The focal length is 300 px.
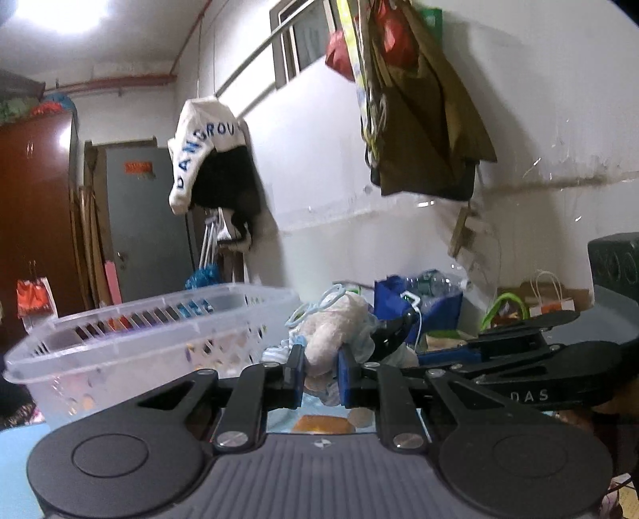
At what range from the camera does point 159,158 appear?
233.2 centimetres

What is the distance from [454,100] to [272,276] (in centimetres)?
119.1

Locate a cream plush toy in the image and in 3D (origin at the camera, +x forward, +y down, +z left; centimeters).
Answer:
[329, 333], at (14.9, 2.5, -0.5)

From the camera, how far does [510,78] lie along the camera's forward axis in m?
0.496

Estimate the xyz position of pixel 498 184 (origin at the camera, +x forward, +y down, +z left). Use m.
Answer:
(0.617, -0.247, -0.443)

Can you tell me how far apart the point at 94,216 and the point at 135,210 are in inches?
16.34

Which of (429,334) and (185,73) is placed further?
(185,73)

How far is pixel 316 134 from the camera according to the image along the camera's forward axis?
3.519 feet

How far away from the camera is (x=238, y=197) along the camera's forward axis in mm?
1352

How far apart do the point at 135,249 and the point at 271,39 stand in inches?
82.45

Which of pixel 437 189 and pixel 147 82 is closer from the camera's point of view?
pixel 437 189

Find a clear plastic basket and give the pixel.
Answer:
[151,343]

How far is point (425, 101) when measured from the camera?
20.78 inches

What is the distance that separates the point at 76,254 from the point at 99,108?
164.1 centimetres

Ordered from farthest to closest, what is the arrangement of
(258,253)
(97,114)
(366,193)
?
(97,114)
(258,253)
(366,193)

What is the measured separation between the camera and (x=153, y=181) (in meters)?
2.324

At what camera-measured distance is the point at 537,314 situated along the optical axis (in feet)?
1.881

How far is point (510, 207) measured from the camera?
1.993 ft

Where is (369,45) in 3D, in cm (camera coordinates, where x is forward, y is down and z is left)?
(54.1, -57.3, -11.9)
